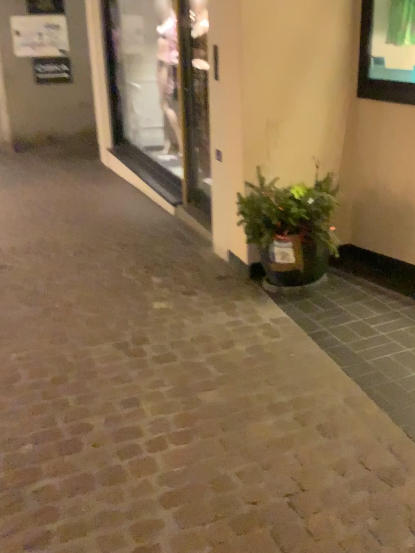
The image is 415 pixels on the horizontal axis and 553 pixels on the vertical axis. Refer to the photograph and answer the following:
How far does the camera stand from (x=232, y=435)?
234cm

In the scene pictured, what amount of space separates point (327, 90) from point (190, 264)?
1.41m

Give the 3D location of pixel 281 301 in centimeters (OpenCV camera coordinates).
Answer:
(40, 14, 354)

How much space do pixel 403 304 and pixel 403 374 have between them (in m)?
0.74

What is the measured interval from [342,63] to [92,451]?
2571 mm

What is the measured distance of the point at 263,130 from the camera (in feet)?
12.2

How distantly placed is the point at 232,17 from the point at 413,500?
102 inches

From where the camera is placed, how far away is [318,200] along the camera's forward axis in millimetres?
3431

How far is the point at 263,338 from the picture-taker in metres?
3.11

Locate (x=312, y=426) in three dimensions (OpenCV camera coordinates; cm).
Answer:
(38, 54, 235)

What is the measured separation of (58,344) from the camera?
3.22m

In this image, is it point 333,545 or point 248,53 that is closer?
point 333,545

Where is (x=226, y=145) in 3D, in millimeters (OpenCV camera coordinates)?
(111, -757, 3756)

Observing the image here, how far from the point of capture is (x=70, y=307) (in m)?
3.68

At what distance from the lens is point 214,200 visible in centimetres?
399

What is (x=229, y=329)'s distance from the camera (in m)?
3.24

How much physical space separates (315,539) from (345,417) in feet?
2.15

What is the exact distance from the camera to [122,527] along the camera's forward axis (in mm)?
1927

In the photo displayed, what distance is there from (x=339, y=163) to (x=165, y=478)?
2.41 metres
